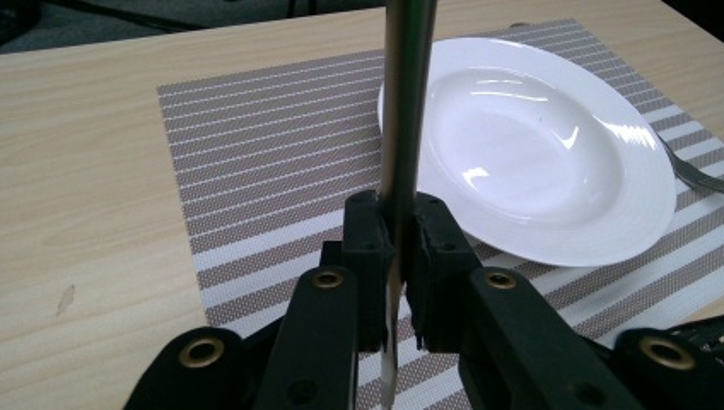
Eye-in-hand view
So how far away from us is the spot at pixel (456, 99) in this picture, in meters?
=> about 0.300 meters
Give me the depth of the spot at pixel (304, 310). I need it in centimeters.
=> about 6.3 centimeters
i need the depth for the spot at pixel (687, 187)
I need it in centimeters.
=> about 30.2 centimeters
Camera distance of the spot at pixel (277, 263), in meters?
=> about 0.218 meters
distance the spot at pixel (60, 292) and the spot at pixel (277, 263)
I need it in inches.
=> about 4.4 inches
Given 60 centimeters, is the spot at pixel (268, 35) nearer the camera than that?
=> yes
